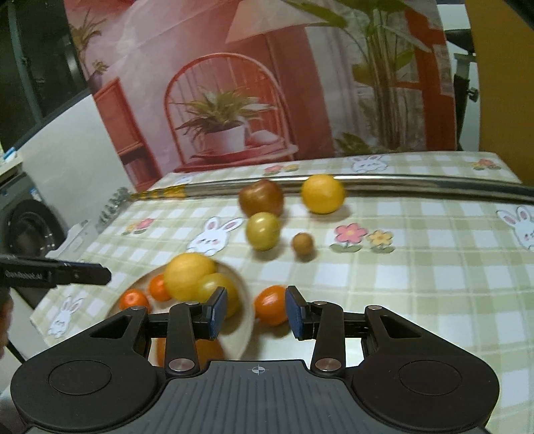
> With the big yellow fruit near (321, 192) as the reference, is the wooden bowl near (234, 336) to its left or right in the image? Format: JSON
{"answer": "left"}
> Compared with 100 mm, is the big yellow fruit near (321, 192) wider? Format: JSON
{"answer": false}
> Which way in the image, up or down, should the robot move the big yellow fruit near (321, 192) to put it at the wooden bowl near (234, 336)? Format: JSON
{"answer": "down"}
